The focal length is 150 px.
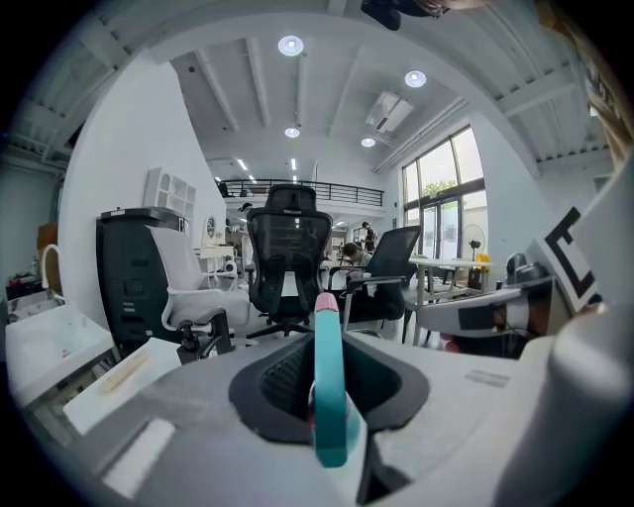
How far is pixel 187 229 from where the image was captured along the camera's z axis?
103.4 centimetres

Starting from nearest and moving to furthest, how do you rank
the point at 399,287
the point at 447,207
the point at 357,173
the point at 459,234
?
1. the point at 399,287
2. the point at 459,234
3. the point at 447,207
4. the point at 357,173

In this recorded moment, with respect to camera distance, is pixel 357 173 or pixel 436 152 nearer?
pixel 436 152

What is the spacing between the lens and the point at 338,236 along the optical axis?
6.209 m

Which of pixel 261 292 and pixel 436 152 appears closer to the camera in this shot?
pixel 261 292

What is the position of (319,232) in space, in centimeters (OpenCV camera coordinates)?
(-0.4, -14.6, 89.5)

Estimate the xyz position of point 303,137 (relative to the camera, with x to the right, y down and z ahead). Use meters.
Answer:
(-0.600, -4.346, 4.580)

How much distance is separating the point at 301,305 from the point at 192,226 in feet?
9.285

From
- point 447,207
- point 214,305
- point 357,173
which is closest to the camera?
point 214,305

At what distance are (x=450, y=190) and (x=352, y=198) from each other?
10.661 feet

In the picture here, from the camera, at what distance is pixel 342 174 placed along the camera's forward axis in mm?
5167

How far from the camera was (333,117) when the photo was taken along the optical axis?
3.744 meters

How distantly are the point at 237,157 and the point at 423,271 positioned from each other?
21.937 feet

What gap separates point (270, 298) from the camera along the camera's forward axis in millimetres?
860

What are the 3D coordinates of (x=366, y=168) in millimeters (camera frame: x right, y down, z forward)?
(1777, -3401, 5183)

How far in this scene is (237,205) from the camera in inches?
183.60

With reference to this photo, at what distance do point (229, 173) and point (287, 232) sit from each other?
21.077 feet

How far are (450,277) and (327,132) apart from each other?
5.705 meters

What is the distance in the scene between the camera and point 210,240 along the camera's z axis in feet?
9.386

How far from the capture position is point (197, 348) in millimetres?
273

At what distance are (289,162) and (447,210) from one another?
5390mm

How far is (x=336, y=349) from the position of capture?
0.078m
